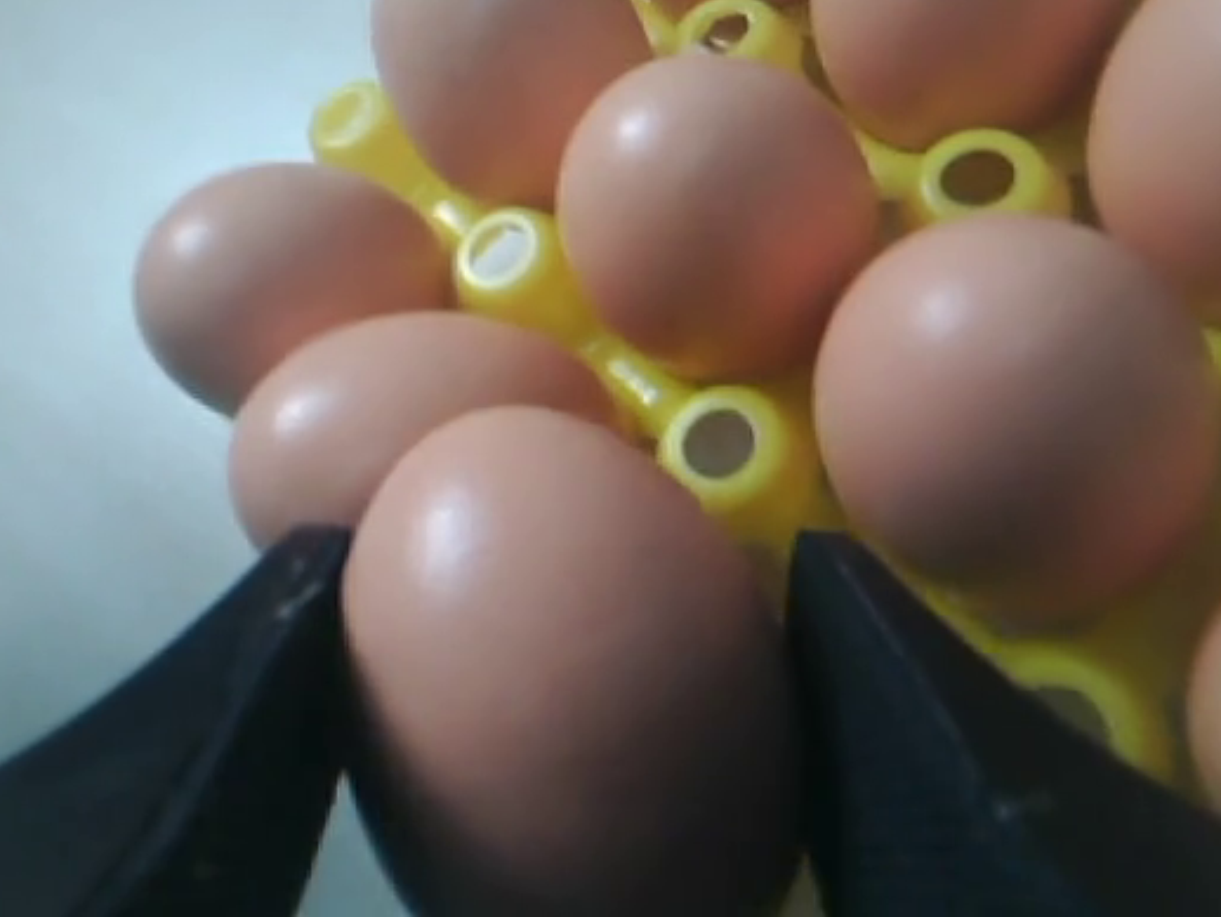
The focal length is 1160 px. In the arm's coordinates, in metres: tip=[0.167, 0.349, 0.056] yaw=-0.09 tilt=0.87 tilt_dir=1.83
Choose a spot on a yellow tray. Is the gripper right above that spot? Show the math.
Yellow tray: at (722, 444)
Where the gripper would land: (578, 611)
Error right in the picture: about 0.010 m
Error up in the picture: about 0.025 m
Picture right, in the arm's axes = (cos(yaw), sin(yaw)) = (cos(-0.09), sin(-0.09)) = (0.996, -0.090)
Picture up, in the arm's axes = (-sin(yaw), cos(yaw)) = (0.090, 0.996)
Move = error right * picture right + error up * picture up = 0.010 * (0.996, -0.090) + 0.025 * (0.090, 0.996) = (0.012, 0.024) m
Target = tip + move = (0.167, 0.349) + (0.012, 0.024) = (0.179, 0.373) m
Distance to move = sqrt(0.012^2 + 0.024^2) = 0.027 m
Lined up (within 0.02 m)? 0.027 >= 0.02, so no
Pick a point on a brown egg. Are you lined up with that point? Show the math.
Brown egg: at (566, 670)
Where the gripper would land: (578, 611)
Error right in the picture: about 0.010 m
Error up in the picture: about -0.010 m
Picture right, in the arm's axes = (cos(yaw), sin(yaw)) = (cos(-0.09), sin(-0.09)) = (0.996, -0.090)
Picture up, in the arm's axes = (-sin(yaw), cos(yaw)) = (0.090, 0.996)
Move = error right * picture right + error up * picture up = 0.010 * (0.996, -0.090) + (-0.010) * (0.090, 0.996) = (0.009, -0.011) m
Target = tip + move = (0.167, 0.349) + (0.009, -0.011) = (0.176, 0.338) m
Distance to move = sqrt(0.009^2 + (-0.011)^2) = 0.014 m
Lined up (within 0.02 m)? 0.014 < 0.02, so yes
